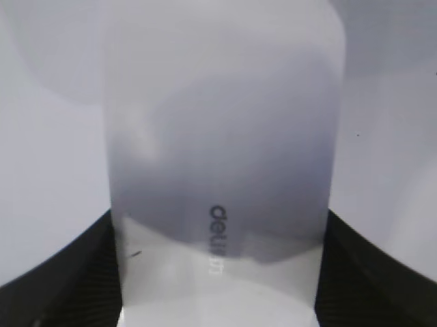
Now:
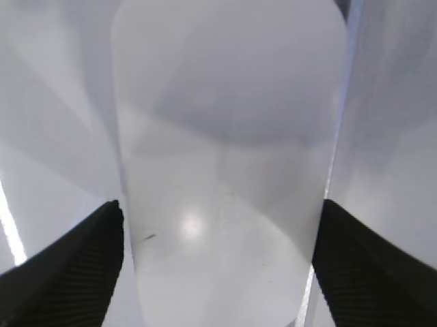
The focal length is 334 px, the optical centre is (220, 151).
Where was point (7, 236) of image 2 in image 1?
[74, 152]
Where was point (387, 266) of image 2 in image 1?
on the gripper
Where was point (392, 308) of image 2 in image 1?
on the gripper
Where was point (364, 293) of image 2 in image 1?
on the gripper
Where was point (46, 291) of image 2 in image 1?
on the gripper
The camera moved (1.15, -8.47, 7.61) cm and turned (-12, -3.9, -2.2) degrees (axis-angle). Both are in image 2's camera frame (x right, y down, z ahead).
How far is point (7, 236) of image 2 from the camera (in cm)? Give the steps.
Match in image 1: (74, 152)
Lens distortion: small
Without the rotation = (74, 152) rotated by (12, 3.9, 2.2) degrees = (99, 77)
Disparity in y = 77 − 236 = -159 px
Pixels from centre = 77 − 151 = -74 px
Depth = (focal length × move down − pixels from centre × move ahead) ÷ disparity = (334 × (-8.47) − (-74) × 7.61) ÷ (-159) = (-2828.98 − (-563.14)) ÷ (-159) = -2265.84 ÷ (-159) = 14.3 cm
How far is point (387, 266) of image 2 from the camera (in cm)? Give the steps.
Match in image 1: it moves with the camera, so can't triangulate
Depth ≈ 7.8 cm
